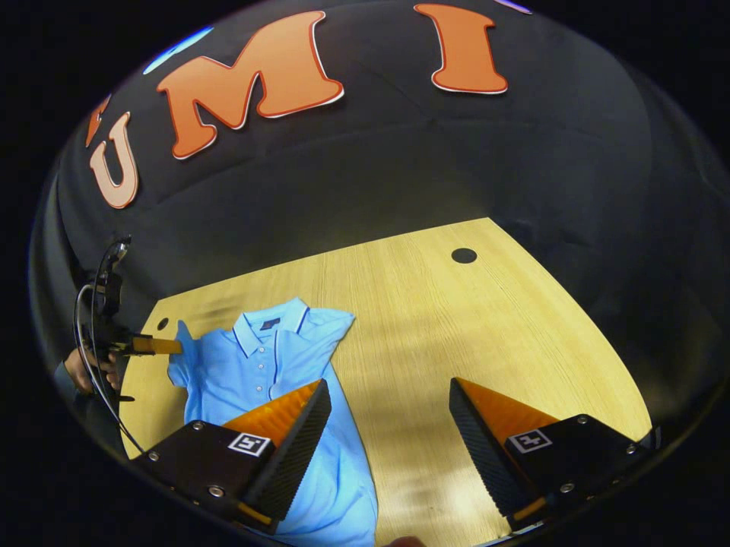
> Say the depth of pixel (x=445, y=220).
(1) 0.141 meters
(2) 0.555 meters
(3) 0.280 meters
(2) 0.555 meters
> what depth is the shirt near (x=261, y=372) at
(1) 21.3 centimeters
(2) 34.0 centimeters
(2) 34.0 centimeters
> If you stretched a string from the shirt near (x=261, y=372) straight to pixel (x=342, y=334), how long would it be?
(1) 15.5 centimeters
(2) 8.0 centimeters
(1) 15.5 centimeters
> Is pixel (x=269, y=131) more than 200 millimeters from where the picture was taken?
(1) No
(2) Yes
(2) Yes
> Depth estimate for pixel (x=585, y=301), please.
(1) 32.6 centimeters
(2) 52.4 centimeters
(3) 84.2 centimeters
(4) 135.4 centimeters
(2) 52.4 centimeters
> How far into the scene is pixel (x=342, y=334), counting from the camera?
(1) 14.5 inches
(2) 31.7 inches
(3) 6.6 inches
(1) 14.5 inches
